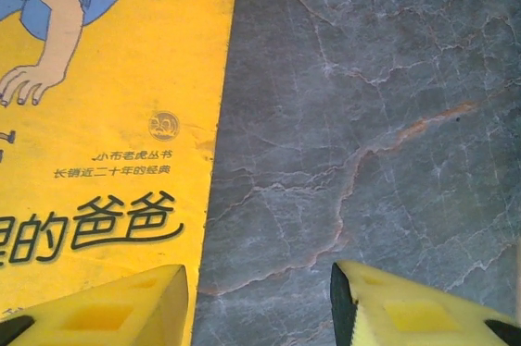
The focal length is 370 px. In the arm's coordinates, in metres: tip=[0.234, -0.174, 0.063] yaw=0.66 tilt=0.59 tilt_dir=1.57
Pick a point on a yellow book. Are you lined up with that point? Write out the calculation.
Yellow book: pixel (97, 23)
Going straight down, the gripper lands at: (209, 236)
Error right in the image: about -0.039 m
Error up in the image: about 0.076 m
Image right, in the arm's axes = (cos(yaw), sin(yaw)) = (cos(0.66), sin(0.66)) = (0.790, 0.613)
Image up, in the arm's axes = (-sin(yaw), cos(yaw)) = (-0.613, 0.790)
Move = error right * image right + error up * image up = -0.039 * (0.790, 0.613) + 0.076 * (-0.613, 0.790) = (-0.077, 0.036) m
New position = tip + move = (0.234, -0.174) + (-0.077, 0.036) = (0.157, -0.138) m
Distance to move = sqrt((-0.077)^2 + 0.036^2) = 0.085 m
Lined up (within 0.02 m)? 0.085 >= 0.02, so no
